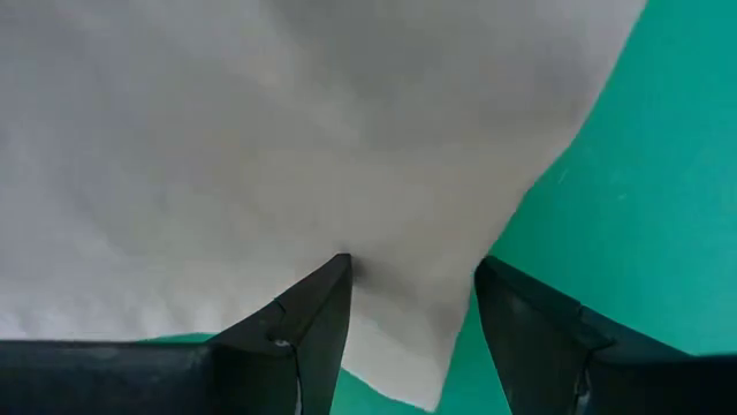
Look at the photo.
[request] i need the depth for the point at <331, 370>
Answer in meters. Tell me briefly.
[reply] About 0.083 m from the camera.
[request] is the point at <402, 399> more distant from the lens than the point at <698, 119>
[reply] Yes
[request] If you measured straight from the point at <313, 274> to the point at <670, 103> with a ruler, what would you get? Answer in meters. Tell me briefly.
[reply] Estimated: 0.106 m.
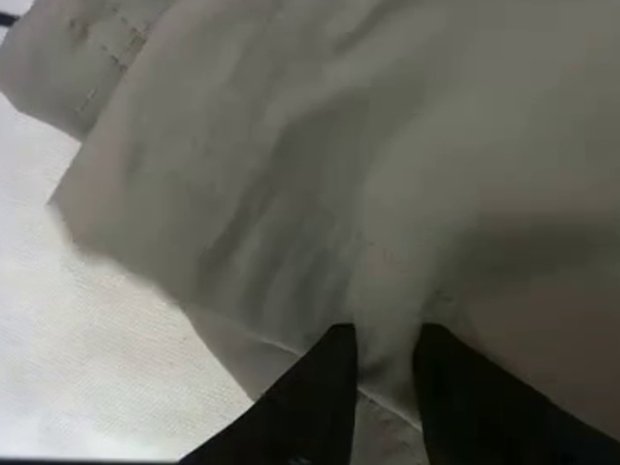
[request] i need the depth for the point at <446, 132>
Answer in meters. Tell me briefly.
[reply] About 0.103 m from the camera.
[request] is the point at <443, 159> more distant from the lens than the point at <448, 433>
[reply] Yes
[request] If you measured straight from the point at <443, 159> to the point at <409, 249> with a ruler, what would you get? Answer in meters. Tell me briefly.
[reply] Estimated: 0.018 m.
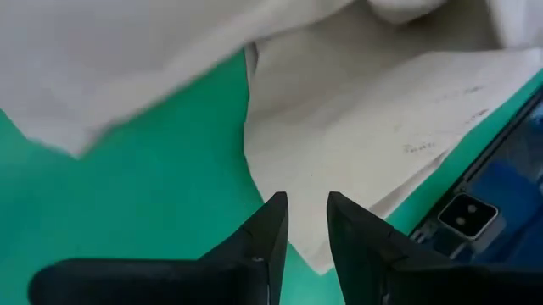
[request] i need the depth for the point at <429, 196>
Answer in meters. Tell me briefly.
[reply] About 0.317 m from the camera.
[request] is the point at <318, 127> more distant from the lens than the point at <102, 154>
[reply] Yes
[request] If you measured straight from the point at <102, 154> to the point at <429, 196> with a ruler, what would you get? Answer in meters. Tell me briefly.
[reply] Estimated: 0.331 m.
